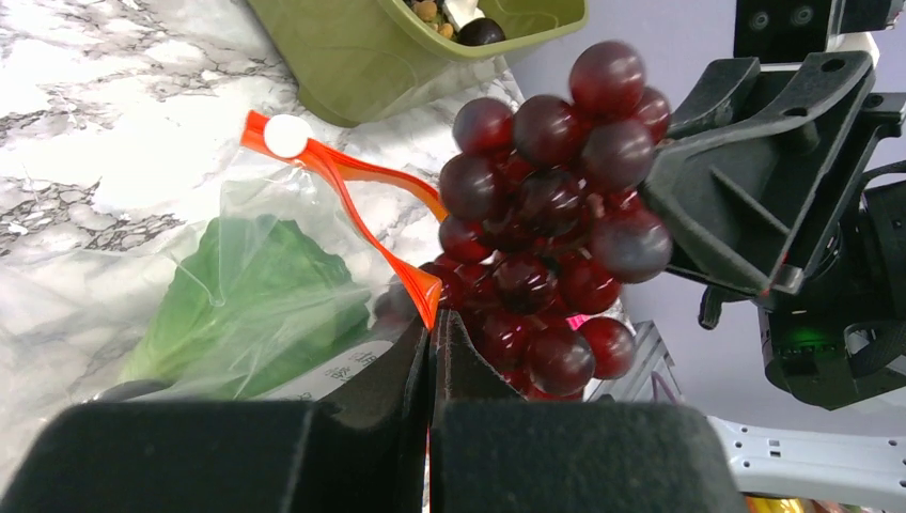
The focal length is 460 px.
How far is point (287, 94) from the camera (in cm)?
44.2
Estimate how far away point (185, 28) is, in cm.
39.2
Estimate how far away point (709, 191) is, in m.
0.161
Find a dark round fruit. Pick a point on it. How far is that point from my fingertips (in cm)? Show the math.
Where the fingertips would meet: pixel (434, 320), depth ≈ 14.9 cm
Dark round fruit: pixel (608, 68), depth ≈ 12.3 cm
Ahead = object depth − fingertip depth = 12.3 − 14.9 = -2.6 cm
Right of the fingertips ≈ 4.8 cm
Down from the fingertips ≈ -7.0 cm
Straight-line distance = √(ahead² + right² + down²) = √((-2.6)² + 4.8² + (-7.0)²) = 8.9 cm
